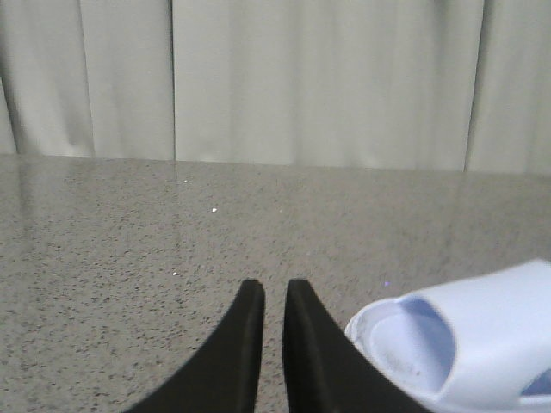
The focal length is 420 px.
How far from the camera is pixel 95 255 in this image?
1.177 ft

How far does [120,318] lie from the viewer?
0.279 meters

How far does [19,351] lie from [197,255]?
0.147 metres

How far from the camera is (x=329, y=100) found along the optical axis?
64.0 cm

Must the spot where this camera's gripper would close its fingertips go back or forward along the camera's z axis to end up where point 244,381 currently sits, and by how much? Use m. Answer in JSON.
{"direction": "back", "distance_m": 0.048}

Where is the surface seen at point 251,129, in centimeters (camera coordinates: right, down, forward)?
(-3.6, -8.9, 62.9)

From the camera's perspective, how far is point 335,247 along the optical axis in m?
0.390

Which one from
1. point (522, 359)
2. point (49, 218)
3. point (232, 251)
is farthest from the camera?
point (49, 218)

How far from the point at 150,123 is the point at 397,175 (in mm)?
368

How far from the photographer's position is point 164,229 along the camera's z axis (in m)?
0.411

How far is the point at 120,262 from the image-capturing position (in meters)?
0.348

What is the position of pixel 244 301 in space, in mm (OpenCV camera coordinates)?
(-7, 26, 97)

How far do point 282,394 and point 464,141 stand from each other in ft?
1.731

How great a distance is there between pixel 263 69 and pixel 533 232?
0.389m

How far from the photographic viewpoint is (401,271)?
13.89 inches

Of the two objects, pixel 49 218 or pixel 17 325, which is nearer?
pixel 17 325

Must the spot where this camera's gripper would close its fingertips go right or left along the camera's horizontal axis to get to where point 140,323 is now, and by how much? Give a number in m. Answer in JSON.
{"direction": "left", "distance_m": 0.087}

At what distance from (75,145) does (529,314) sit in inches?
24.34

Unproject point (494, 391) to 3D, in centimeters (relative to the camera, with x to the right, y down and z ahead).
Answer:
(9.9, 9.1, 19.3)

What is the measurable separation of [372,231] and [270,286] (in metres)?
0.147

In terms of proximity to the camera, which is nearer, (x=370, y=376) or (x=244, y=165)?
(x=370, y=376)

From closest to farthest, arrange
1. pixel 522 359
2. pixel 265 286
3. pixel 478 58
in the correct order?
pixel 522 359, pixel 265 286, pixel 478 58

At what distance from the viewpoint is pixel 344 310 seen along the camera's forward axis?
0.300m

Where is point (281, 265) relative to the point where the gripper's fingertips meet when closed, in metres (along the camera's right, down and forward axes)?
(0.005, 0.031, 0.238)

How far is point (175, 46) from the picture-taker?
0.592 meters

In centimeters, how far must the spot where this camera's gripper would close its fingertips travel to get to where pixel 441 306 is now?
15.0

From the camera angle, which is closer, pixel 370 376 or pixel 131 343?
pixel 370 376
